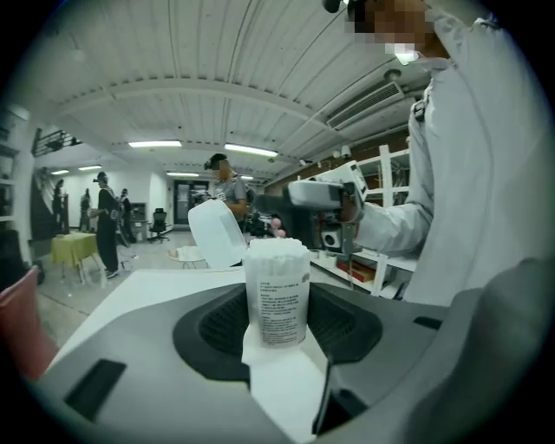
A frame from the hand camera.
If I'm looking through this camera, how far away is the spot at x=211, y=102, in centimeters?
~173.7cm
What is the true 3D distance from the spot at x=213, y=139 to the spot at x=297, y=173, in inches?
~118.3in
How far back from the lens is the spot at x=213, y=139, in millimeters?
~3011mm
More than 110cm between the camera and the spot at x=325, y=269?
yes
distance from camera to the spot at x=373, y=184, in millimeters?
~2154mm
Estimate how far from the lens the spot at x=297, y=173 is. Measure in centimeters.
~470.8cm
